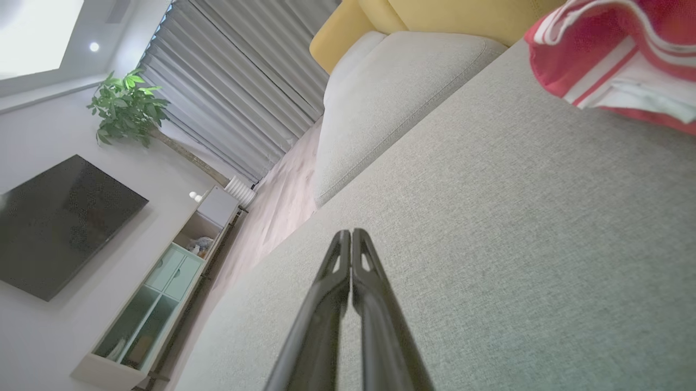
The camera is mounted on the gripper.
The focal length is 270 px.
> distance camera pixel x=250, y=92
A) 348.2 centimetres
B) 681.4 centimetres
A
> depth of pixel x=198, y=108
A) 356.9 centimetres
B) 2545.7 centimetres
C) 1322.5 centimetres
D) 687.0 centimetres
A
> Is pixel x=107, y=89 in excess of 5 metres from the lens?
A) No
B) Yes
A
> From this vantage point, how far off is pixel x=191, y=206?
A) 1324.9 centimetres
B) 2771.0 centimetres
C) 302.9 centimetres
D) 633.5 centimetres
C
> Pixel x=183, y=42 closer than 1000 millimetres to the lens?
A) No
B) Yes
A
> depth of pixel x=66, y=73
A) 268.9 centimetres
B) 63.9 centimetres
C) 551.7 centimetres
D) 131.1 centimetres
A
